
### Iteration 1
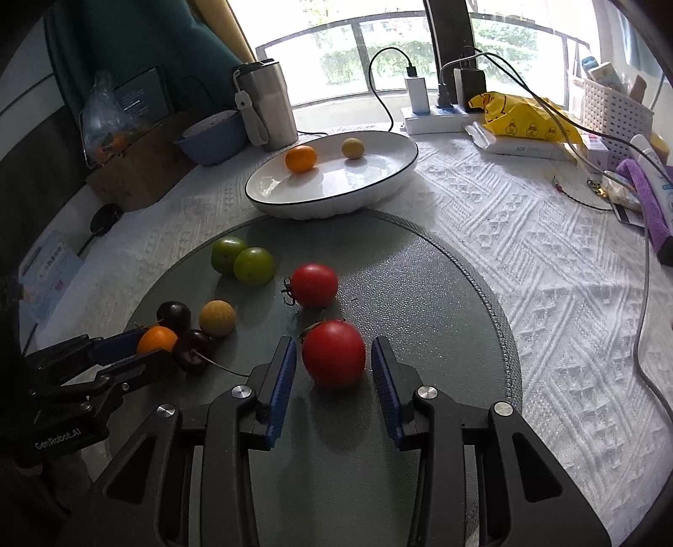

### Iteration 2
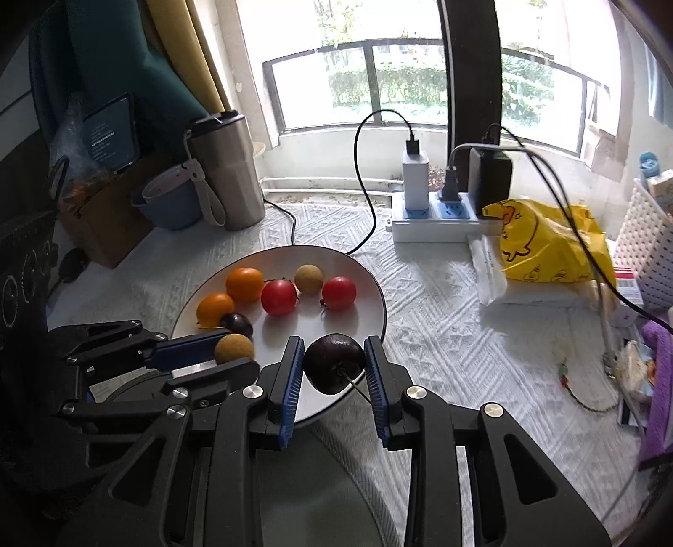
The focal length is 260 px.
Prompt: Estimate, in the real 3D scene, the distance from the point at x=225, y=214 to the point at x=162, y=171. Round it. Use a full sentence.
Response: The distance from the point at x=225, y=214 to the point at x=162, y=171 is 24cm.

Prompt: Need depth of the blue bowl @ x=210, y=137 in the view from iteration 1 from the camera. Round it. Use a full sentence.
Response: The camera is separated from the blue bowl @ x=210, y=137 in the view from iteration 1 by 37cm.

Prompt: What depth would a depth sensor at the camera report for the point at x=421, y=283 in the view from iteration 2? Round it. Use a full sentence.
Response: Relative to the camera, the point at x=421, y=283 in the view from iteration 2 sits at a depth of 23cm.

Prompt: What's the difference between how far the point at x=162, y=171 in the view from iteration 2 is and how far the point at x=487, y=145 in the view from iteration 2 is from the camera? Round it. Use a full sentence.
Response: Relative to the camera, the point at x=162, y=171 in the view from iteration 2 is deeper than the point at x=487, y=145 in the view from iteration 2 by 22cm.

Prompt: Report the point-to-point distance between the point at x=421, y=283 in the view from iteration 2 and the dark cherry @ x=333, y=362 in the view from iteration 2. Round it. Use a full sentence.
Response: The point at x=421, y=283 in the view from iteration 2 and the dark cherry @ x=333, y=362 in the view from iteration 2 are 15cm apart.

